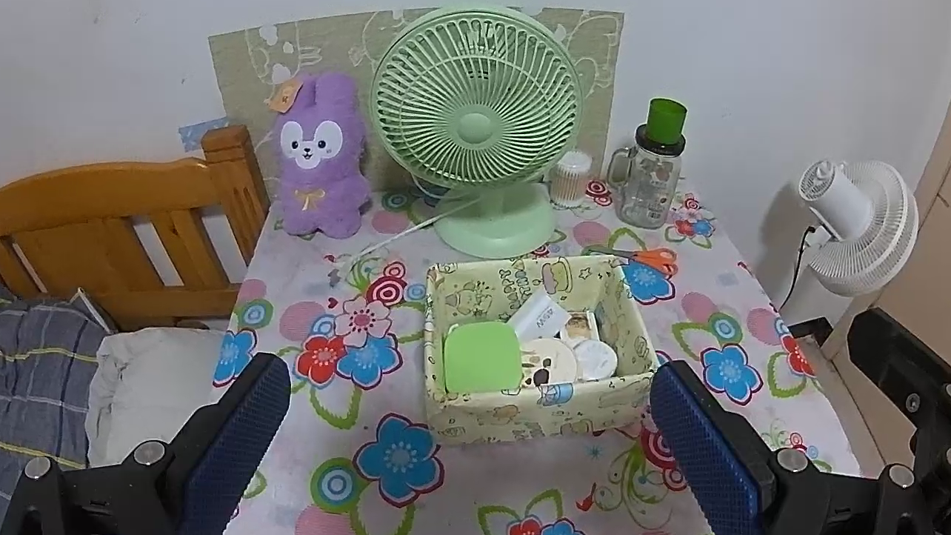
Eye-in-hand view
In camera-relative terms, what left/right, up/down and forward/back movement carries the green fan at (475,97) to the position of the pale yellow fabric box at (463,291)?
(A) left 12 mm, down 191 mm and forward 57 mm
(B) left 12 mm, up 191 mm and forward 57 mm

(A)

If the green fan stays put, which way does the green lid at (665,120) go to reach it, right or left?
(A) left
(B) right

(A)

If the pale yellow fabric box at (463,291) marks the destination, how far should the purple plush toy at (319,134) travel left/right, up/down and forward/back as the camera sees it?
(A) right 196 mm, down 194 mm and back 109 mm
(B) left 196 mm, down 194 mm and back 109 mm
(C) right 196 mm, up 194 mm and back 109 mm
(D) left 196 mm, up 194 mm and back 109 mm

(A)

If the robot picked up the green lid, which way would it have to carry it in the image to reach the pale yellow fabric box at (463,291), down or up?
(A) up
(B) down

(B)

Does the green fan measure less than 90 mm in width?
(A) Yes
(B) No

(B)

